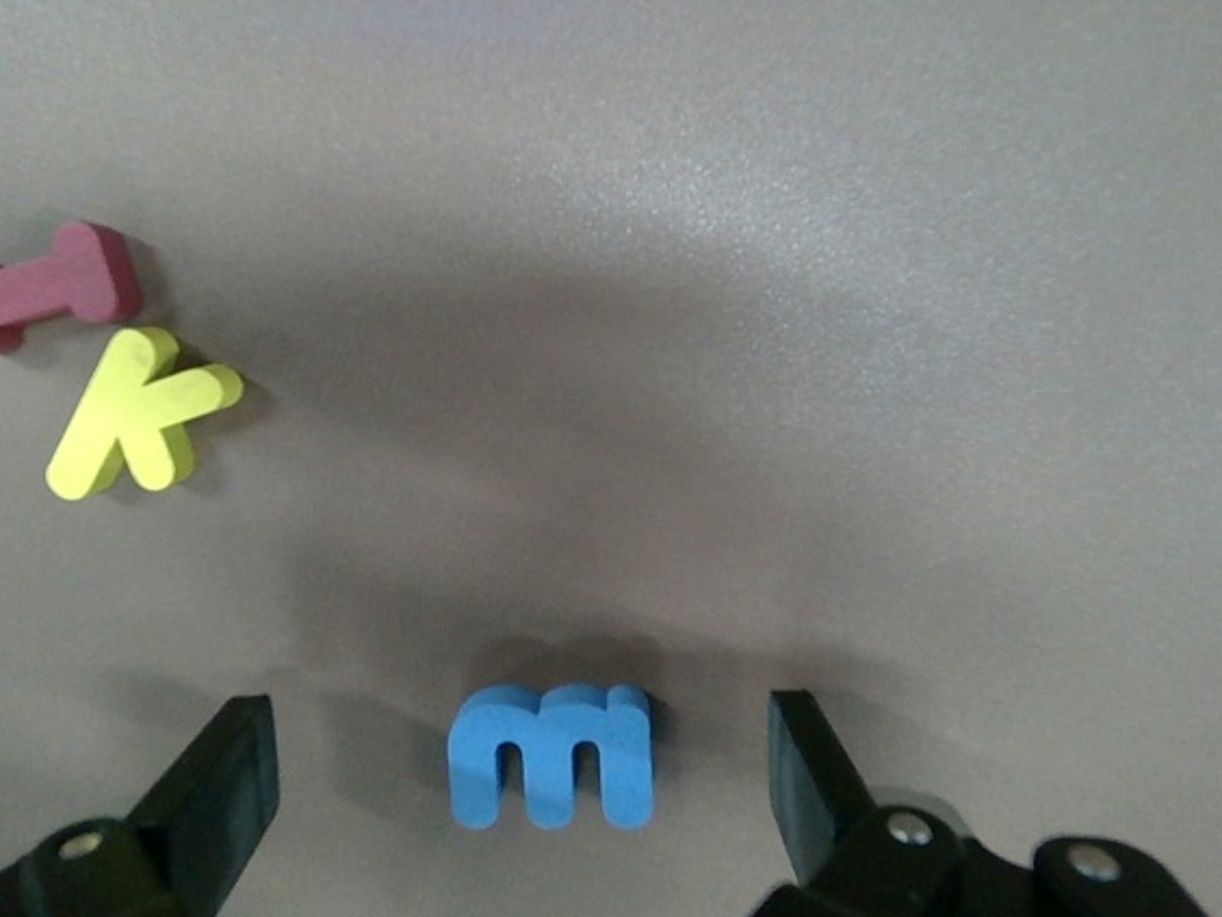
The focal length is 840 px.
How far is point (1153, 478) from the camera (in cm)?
14.1
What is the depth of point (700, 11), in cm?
13.6
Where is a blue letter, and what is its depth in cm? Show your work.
Pixel: (562, 720)
Edges: (551, 692), (551, 827)
Apparent size = 827 - 692 = 135 px
Real size ≈ 2.4 cm
Distance from the camera = focal length · real size / apparent size = 840 · 2.4 / 135 = 14.9 cm
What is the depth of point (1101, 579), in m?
0.144
